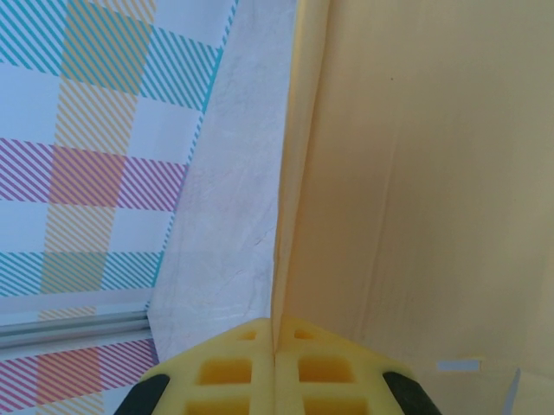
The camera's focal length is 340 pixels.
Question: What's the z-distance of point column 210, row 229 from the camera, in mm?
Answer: 415 millimeters

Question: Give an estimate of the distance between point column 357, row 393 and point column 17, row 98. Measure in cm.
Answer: 47.3 centimeters

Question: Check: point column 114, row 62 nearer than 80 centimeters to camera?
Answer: yes

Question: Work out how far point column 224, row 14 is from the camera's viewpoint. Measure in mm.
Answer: 429 millimeters

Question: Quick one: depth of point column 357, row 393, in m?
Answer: 0.058 meters

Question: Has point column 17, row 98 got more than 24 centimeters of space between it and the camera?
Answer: yes

